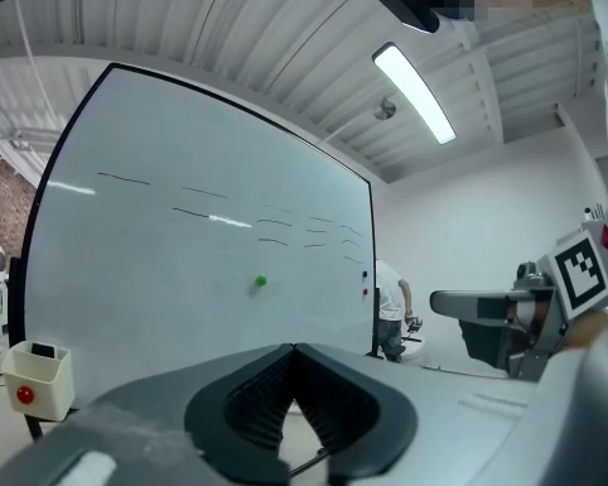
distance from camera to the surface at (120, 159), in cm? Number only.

28.7

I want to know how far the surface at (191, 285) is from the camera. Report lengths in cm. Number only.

36.9

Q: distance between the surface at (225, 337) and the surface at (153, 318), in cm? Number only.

16.9

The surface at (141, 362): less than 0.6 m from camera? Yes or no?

Yes

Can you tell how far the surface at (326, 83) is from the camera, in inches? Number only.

49.6

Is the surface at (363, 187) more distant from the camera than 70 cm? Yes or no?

Yes

